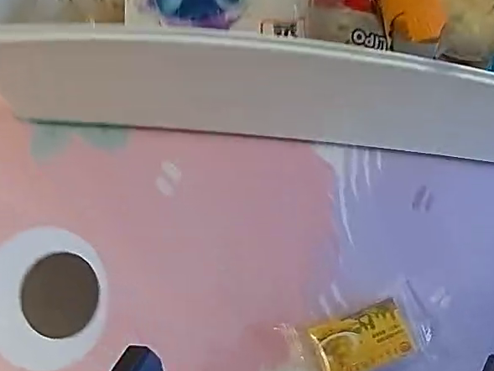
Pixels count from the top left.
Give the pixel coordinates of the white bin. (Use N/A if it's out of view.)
<241, 80>
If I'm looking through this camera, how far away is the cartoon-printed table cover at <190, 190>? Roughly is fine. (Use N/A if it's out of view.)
Roughly 25 cm.
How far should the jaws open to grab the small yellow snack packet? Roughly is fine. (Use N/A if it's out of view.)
Roughly 3 cm.
